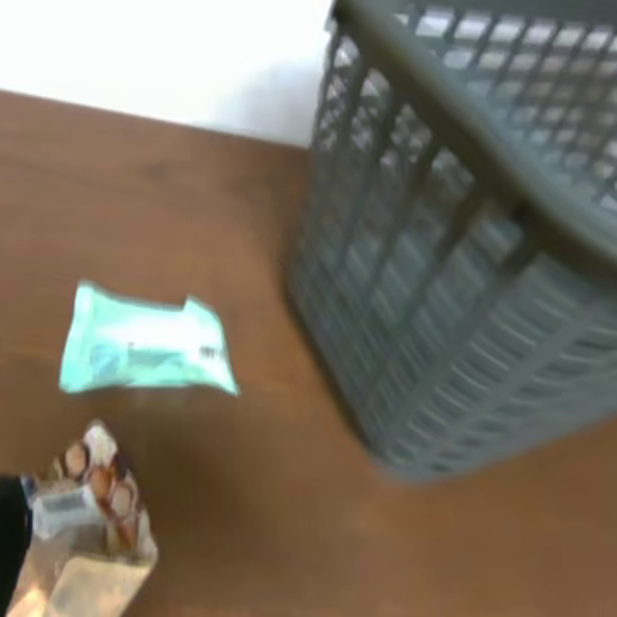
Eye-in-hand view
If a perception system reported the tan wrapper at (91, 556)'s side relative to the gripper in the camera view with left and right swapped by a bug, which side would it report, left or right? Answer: right
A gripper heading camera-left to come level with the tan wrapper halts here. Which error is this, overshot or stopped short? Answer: stopped short
